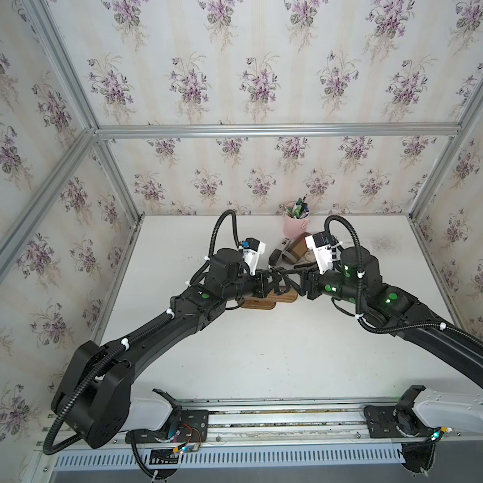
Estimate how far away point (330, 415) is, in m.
0.766
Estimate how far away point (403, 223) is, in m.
1.208
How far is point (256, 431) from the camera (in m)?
0.735
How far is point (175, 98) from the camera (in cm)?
89.6
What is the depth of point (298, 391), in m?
0.798
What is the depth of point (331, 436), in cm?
73.2
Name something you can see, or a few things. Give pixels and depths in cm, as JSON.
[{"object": "pens in bucket", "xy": [300, 209], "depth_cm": 106.9}]
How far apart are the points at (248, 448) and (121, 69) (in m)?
1.064
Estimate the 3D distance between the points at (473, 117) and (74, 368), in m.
1.189
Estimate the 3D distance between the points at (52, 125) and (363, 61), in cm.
87.8
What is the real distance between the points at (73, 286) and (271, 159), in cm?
75.9
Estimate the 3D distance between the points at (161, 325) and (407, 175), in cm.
102.8
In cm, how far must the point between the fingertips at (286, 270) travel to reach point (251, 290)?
9.9
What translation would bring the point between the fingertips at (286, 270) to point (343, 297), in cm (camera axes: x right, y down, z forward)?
11.3, 4.5, -11.2
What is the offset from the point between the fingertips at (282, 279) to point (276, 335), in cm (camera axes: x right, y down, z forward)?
-1.3, 18.5, 11.3
